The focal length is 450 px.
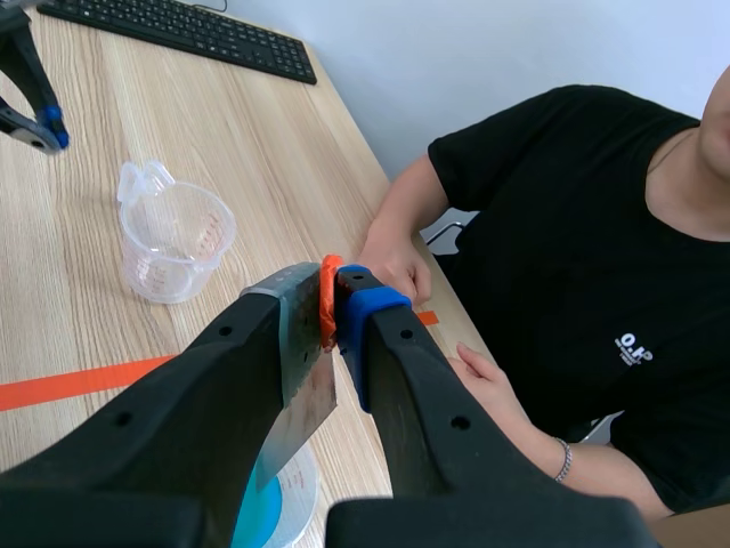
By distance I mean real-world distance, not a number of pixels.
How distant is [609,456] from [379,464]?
0.30m

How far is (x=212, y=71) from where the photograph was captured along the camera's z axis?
0.68 metres

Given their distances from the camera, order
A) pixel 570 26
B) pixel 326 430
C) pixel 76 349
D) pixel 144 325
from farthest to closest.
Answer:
pixel 570 26, pixel 326 430, pixel 144 325, pixel 76 349

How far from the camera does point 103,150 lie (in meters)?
0.49

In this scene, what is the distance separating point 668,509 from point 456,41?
2.636 ft

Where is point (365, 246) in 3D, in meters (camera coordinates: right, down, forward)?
(-0.008, -0.033, 0.586)

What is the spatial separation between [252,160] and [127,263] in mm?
272

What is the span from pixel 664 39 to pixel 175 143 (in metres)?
0.79

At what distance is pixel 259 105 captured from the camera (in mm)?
693

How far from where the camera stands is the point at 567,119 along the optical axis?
0.57 meters

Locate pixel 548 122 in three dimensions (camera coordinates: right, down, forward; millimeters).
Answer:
(235, -198, 591)

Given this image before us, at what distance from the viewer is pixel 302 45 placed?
0.85m

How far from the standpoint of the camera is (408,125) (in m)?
0.95

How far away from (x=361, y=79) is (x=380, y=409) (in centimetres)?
92.6

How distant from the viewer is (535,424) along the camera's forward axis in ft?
2.18

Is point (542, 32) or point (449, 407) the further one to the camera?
point (542, 32)

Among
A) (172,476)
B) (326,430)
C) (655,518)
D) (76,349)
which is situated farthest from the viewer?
(655,518)

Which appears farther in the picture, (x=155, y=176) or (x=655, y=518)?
(x=655, y=518)

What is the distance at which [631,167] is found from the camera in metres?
0.52

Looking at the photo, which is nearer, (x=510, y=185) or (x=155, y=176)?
(x=155, y=176)

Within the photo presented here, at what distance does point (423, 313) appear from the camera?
60.4 cm

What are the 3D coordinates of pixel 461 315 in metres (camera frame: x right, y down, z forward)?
(0.128, 0.063, 0.641)

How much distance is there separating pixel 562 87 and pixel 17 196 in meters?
0.66
